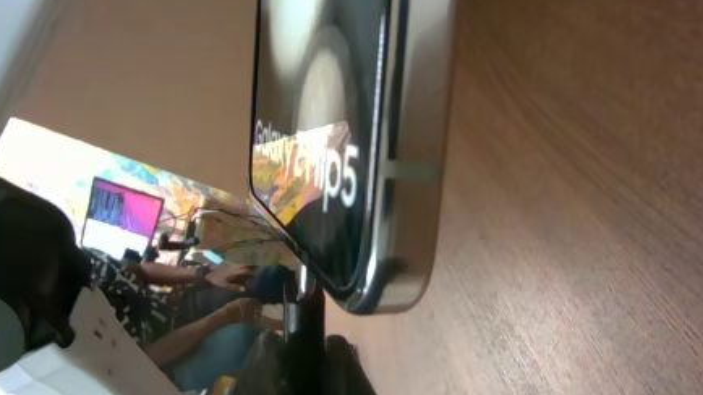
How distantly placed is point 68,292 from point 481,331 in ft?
0.975

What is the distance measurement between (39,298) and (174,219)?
6.432ft

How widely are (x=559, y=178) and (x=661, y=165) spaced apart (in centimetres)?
7.9

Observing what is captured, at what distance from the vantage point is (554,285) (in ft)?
1.207

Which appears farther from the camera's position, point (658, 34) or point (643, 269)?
point (658, 34)

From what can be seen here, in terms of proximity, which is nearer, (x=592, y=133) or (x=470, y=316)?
(x=592, y=133)

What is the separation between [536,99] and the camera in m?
0.441

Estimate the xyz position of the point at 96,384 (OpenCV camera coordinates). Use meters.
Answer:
(-0.146, 0.107, 0.297)

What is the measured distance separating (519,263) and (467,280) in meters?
0.062

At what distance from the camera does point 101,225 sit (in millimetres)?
2077

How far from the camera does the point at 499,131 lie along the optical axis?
0.476 metres

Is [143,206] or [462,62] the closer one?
[462,62]

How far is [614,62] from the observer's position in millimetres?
374

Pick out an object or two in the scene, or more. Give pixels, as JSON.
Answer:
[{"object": "phone", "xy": [342, 70]}]

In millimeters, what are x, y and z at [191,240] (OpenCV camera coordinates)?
(-660, 176, 2144)

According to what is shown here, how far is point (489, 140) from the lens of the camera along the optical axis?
486mm

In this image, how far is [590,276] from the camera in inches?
13.47

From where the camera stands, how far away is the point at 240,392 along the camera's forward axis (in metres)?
0.070
